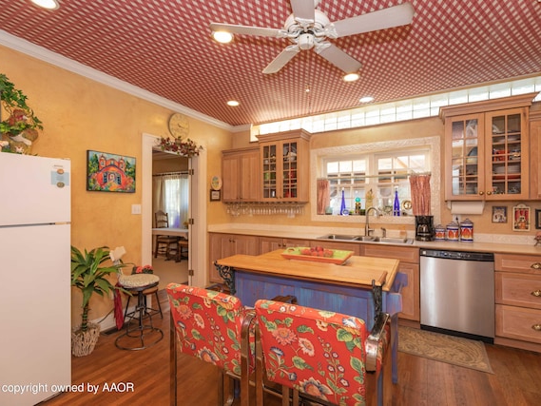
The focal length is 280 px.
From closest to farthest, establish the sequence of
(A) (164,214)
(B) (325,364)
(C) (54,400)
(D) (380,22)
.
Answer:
(B) (325,364) → (D) (380,22) → (C) (54,400) → (A) (164,214)

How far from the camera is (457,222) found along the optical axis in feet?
10.9

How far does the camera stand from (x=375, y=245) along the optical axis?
325 centimetres

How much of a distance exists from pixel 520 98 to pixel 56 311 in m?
4.46

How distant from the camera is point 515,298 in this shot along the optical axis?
260 cm

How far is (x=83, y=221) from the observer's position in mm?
2773

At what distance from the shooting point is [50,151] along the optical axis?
8.31ft

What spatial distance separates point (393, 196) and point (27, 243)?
386 centimetres

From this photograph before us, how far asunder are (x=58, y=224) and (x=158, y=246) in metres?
5.12

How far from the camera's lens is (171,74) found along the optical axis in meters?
2.92

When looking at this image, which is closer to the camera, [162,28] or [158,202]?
[162,28]

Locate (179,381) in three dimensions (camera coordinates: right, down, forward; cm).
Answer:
(-70, 138, 215)

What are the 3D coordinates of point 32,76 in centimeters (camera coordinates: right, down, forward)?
(-207, -110, 243)

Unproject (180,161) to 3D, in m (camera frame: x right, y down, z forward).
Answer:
(-2.35, -1.09, 7.27)

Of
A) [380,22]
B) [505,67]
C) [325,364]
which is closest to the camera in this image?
[325,364]

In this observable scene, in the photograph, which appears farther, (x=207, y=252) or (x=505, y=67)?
(x=207, y=252)

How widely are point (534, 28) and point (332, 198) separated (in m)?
2.72

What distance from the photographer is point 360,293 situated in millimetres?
1774

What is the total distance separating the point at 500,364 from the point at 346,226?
214 centimetres

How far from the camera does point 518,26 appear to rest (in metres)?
2.13

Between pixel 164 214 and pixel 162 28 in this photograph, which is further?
pixel 164 214

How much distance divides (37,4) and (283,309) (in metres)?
2.54

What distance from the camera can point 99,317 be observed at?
2931 millimetres
